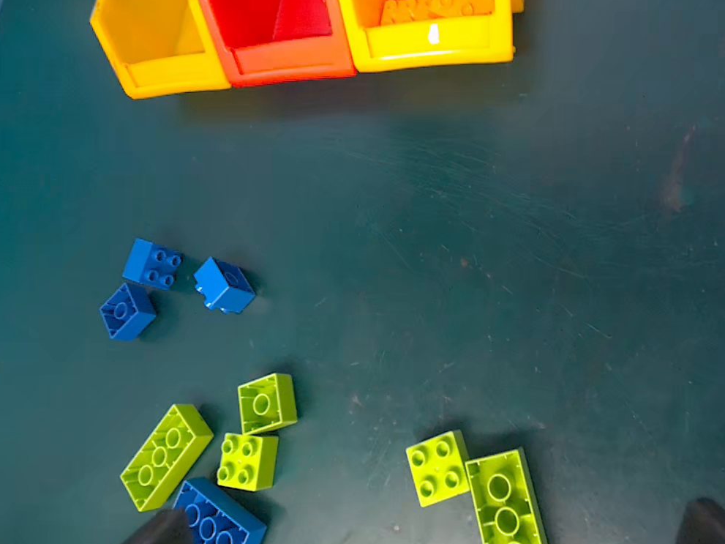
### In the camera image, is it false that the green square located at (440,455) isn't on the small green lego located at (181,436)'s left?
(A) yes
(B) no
B

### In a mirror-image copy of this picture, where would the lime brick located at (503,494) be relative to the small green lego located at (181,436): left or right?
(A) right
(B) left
B

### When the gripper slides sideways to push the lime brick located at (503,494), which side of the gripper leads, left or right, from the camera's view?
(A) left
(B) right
B

